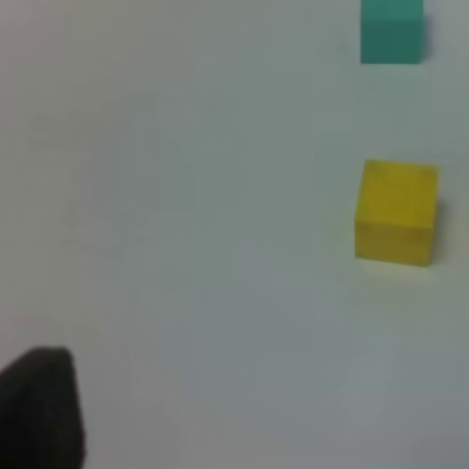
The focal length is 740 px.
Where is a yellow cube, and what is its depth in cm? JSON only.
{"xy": [396, 211], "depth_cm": 37.0}
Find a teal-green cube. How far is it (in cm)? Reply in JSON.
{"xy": [390, 17], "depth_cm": 45.9}
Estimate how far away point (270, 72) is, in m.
0.492
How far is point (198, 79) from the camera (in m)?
0.491
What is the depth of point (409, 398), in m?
0.346
